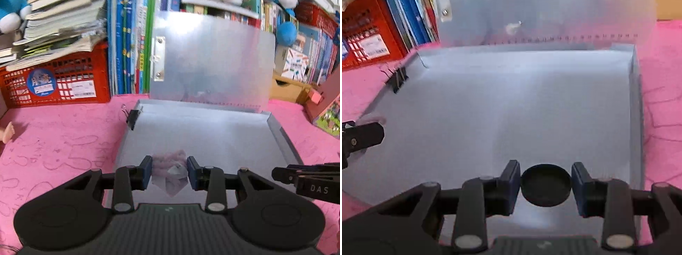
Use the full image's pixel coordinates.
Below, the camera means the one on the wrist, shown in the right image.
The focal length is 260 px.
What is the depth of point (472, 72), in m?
0.324
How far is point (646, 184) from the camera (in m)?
0.192
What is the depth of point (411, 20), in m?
0.387
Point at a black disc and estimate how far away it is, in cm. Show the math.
Pixel: (545, 184)
Edge pixels: (546, 163), (546, 207)
Size in pixels = 207 − 163 = 44 px
Actual size ≈ 2.5 cm
Depth = focal length × actual size / size in pixels = 260 × 2.5 / 44 = 14.8 cm
